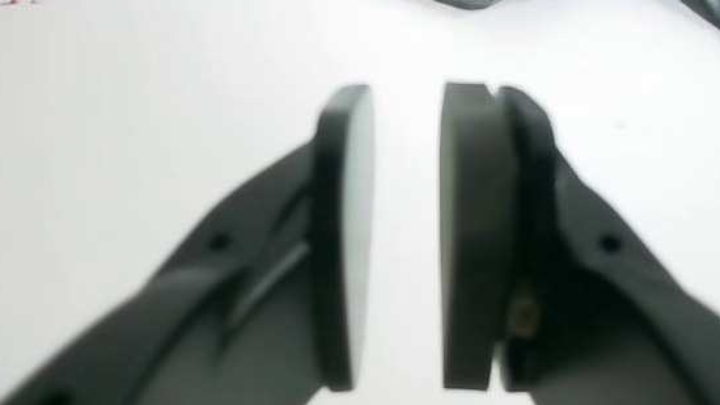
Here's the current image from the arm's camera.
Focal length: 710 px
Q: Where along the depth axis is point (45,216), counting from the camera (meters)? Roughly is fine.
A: Roughly 0.31 m.
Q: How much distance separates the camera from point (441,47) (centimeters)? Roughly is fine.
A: It's roughly 32 cm from the lens.
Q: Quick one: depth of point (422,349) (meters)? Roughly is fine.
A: Around 0.24 m.
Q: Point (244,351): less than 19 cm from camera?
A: Yes.
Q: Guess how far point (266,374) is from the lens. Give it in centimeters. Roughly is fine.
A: Looks like 9 cm.
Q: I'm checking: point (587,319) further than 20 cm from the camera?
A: No.
